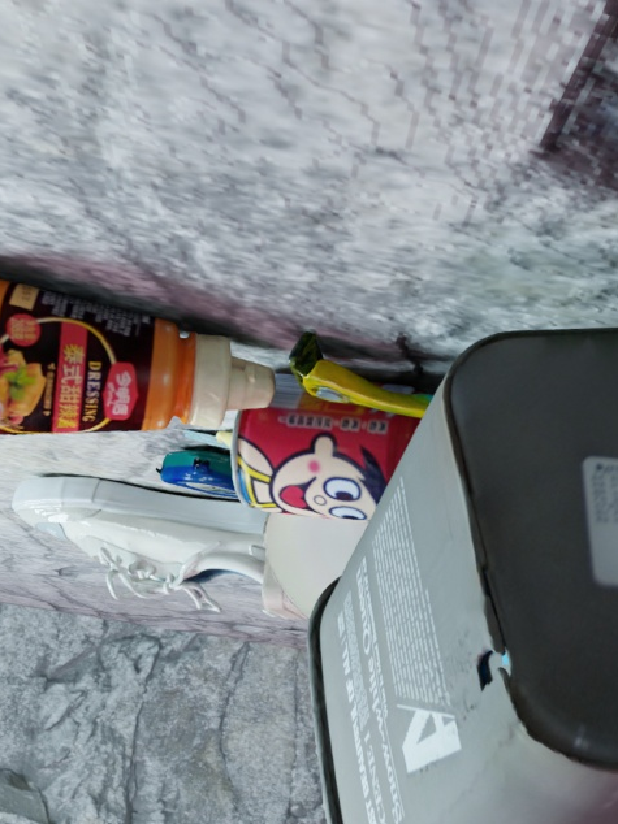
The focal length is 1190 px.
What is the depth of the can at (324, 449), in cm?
56.1
